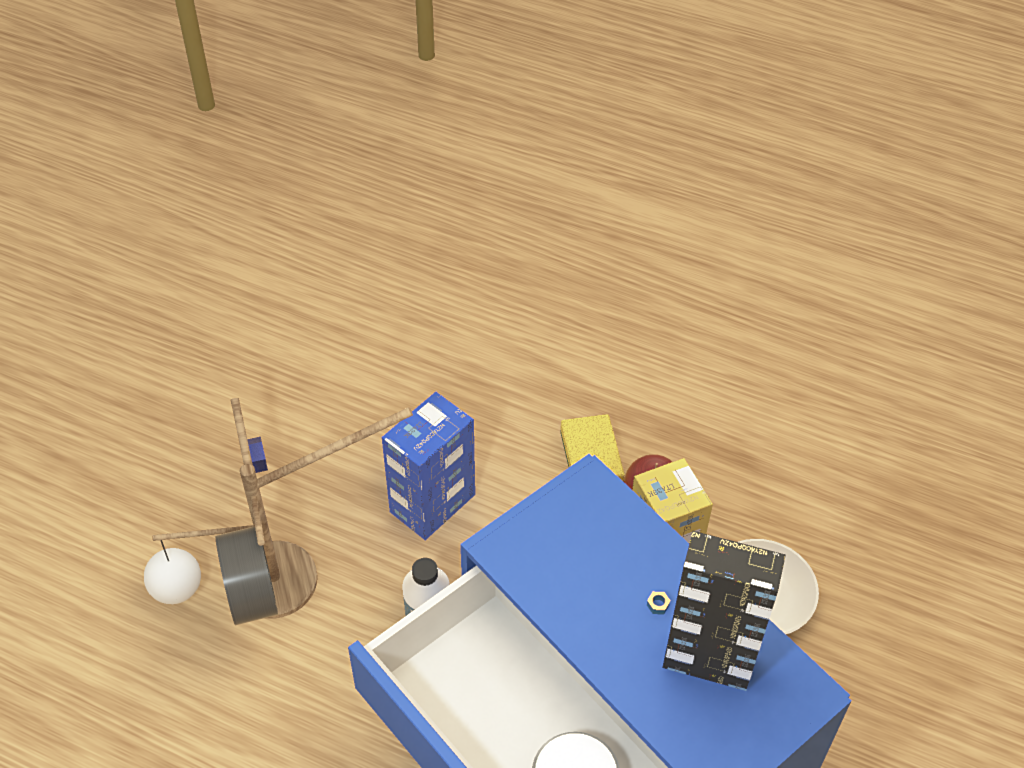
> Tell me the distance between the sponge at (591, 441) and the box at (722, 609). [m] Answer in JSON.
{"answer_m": 0.66}
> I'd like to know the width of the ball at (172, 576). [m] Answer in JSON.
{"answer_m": 0.06}
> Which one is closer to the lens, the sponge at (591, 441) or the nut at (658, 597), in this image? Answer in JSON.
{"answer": "nut"}
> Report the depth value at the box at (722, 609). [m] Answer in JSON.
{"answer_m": 1.21}
